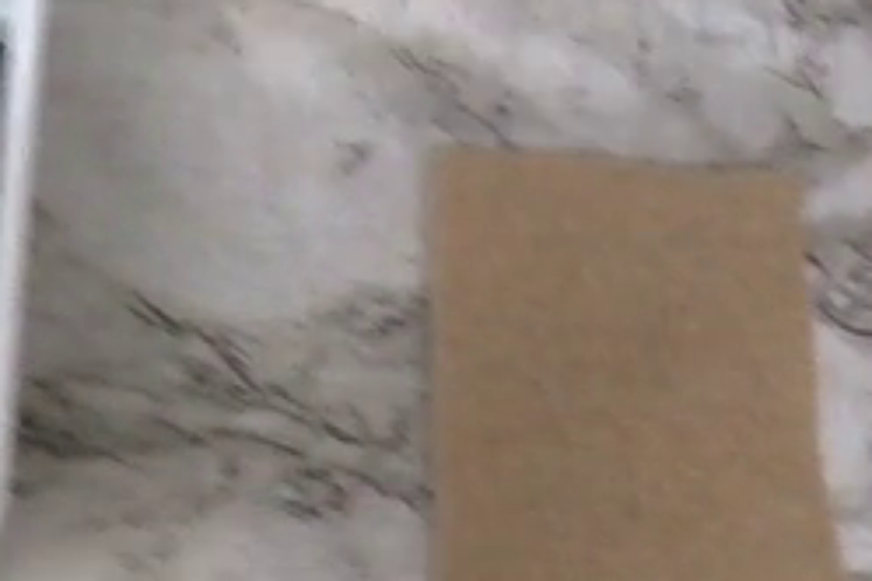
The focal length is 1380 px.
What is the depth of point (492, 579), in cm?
31.9
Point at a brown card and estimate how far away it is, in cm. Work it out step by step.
Position in the image: (635, 526)
Edges: (432, 440), (814, 440)
Span in pixels = 814 − 432 = 382 px
True span ≈ 9.6 cm
Depth = focal length × true span ÷ span in pixels = 1380 × 9.6 ÷ 382 = 34.7 cm
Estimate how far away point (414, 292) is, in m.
0.347
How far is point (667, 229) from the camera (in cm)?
35.4
